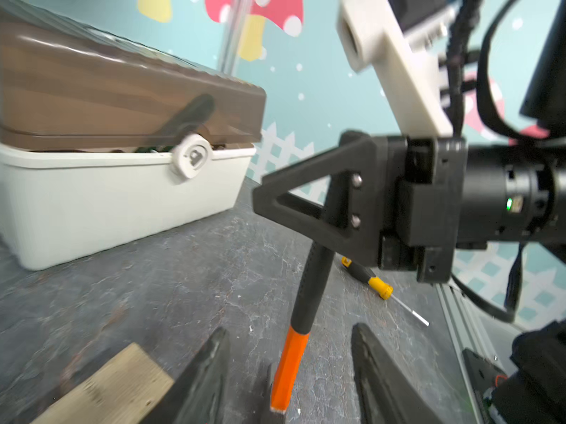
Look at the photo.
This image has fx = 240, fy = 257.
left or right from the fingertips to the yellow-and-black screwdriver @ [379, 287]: right
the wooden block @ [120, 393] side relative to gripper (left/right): left
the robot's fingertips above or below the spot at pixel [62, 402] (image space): above
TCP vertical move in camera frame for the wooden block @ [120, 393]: down
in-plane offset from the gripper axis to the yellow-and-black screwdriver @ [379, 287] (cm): right: 17.1, then down: 24.4
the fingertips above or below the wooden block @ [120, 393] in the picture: above
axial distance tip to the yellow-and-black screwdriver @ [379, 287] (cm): 27.3
